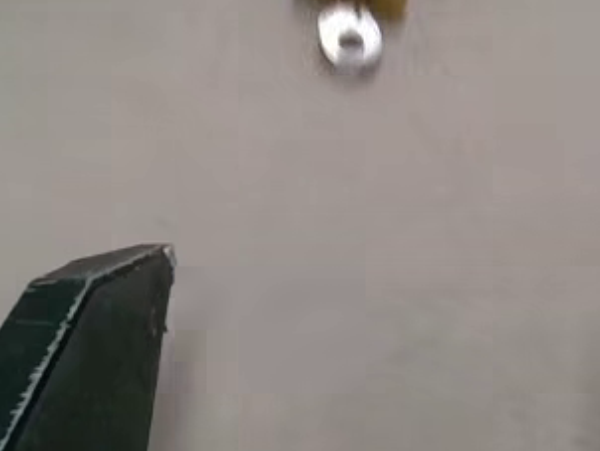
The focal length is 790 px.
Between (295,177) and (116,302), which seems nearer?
(116,302)

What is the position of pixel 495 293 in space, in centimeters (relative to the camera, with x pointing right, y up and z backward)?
(3.6, -1.2, -14.1)

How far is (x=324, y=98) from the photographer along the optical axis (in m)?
0.155

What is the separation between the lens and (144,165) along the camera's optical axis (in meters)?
0.141

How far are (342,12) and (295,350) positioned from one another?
0.241 feet

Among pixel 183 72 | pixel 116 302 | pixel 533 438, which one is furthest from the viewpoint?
pixel 183 72

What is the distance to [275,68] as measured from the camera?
15.6 cm

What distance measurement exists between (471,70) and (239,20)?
1.97 inches

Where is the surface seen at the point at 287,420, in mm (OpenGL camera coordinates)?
(-2, -31, -125)

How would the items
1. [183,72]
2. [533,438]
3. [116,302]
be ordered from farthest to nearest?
[183,72]
[533,438]
[116,302]

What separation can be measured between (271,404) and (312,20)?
3.20 inches

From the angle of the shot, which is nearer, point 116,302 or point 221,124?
point 116,302

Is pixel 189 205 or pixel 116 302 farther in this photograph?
pixel 189 205

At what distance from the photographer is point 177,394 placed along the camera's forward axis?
0.123m

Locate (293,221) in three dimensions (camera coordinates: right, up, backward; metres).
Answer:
(-0.001, 0.001, -0.142)

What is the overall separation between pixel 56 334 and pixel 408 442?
7.3 cm

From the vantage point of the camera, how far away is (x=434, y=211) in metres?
0.148

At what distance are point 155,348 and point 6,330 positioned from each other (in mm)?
29

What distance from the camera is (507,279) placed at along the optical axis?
0.143 meters

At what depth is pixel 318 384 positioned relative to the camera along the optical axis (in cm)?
12.8

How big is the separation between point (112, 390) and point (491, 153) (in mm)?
102

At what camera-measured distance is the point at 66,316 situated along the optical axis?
2.84 inches

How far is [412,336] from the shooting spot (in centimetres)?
13.5
